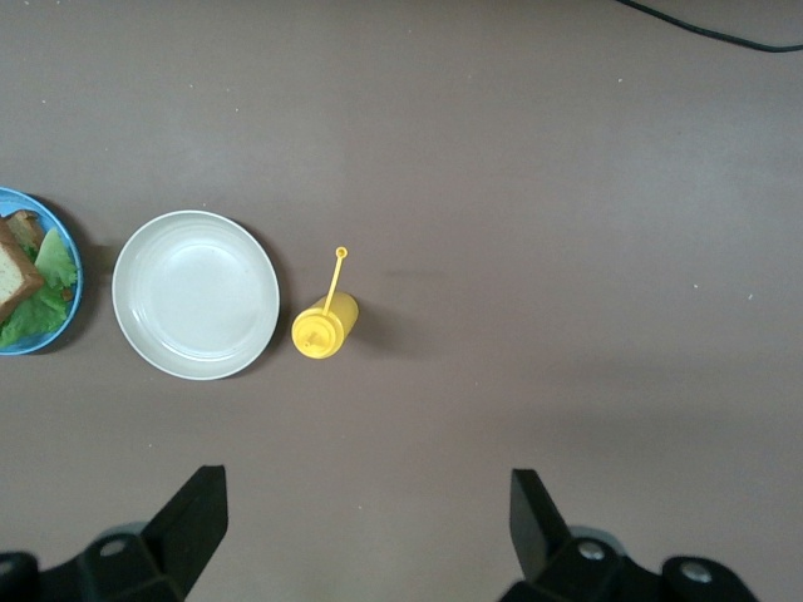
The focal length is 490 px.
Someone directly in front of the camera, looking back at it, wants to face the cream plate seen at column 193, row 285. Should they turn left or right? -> right
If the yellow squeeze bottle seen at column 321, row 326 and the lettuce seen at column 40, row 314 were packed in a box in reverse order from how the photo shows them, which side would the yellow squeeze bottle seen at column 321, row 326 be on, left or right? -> left
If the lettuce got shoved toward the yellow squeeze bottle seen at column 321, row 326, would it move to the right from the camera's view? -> yes
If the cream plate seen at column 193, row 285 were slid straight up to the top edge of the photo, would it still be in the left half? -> yes
